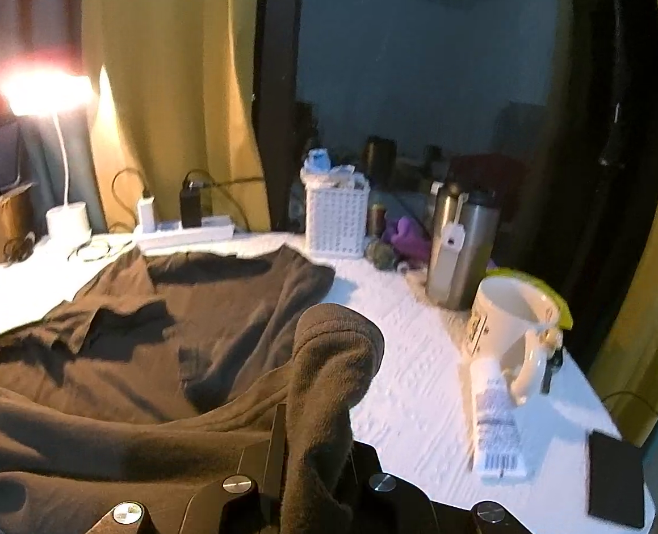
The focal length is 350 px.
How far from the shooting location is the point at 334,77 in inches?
23.27

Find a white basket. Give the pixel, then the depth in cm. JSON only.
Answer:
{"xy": [337, 217], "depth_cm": 55.5}

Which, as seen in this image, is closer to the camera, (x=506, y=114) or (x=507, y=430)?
(x=507, y=430)

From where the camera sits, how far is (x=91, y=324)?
326 mm

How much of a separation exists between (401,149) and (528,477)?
63.1cm

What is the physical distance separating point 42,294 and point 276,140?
1.608 feet

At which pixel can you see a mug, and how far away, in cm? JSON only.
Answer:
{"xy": [518, 336], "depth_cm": 30.4}

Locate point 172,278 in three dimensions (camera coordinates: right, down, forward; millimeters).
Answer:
(-223, 12, 464)

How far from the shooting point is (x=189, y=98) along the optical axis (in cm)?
53.6

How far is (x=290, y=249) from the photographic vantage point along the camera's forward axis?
53.2 cm

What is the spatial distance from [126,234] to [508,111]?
888 mm

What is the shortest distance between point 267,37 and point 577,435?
0.73 meters

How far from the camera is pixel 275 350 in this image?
0.33 m

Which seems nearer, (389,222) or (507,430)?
(507,430)

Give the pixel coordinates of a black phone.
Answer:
[617, 478]

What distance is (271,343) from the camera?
34.1 centimetres

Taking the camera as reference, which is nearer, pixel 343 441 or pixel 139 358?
pixel 343 441

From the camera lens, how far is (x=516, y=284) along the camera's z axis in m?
0.38

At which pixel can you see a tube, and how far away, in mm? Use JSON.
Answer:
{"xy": [498, 421], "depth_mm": 256}

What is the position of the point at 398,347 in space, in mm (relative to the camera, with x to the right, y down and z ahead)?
(79, 88, 380)

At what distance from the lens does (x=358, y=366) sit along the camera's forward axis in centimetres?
9.3
